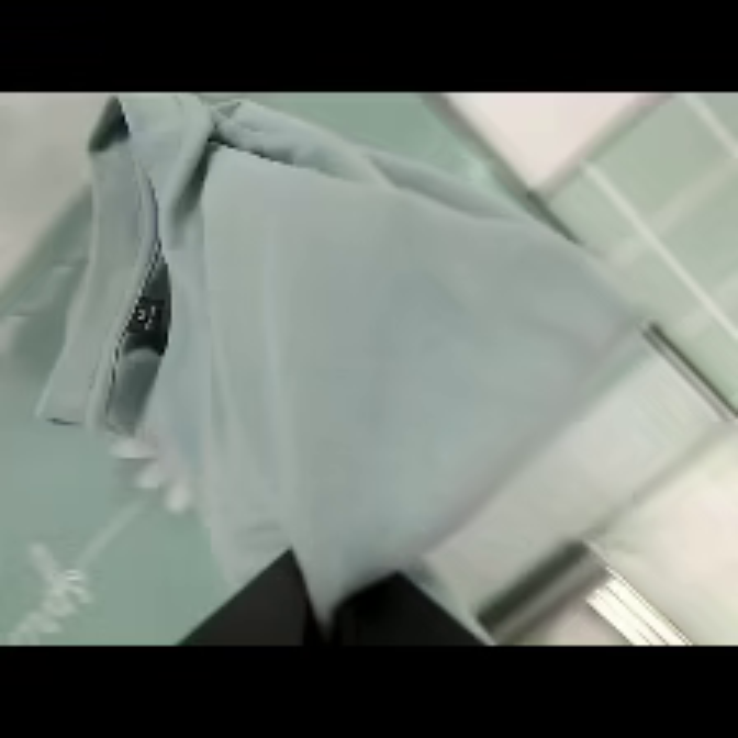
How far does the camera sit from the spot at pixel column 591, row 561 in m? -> ~0.431 m.
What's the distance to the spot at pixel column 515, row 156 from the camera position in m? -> ~0.380 m.
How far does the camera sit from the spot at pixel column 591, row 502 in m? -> ~0.425 m.
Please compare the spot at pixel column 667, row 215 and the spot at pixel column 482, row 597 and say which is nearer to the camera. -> The spot at pixel column 667, row 215.
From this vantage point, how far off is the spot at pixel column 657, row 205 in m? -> ~0.381 m.
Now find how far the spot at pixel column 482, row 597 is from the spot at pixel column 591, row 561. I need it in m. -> ~0.065 m.
